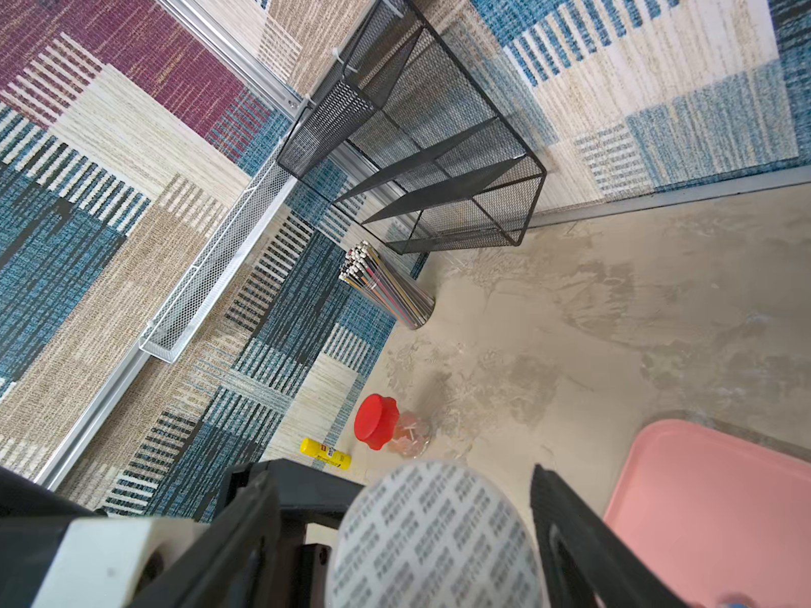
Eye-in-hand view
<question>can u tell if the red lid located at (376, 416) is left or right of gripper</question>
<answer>left</answer>
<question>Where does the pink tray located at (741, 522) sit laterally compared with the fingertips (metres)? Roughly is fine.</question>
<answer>0.25 to the right</answer>
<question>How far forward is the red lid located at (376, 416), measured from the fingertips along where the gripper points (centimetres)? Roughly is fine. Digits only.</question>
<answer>30</answer>
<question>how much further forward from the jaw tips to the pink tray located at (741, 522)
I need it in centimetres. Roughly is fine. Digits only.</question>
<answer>10</answer>
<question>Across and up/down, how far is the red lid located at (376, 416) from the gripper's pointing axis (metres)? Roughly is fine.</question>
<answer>0.04 to the left / 0.26 down</answer>
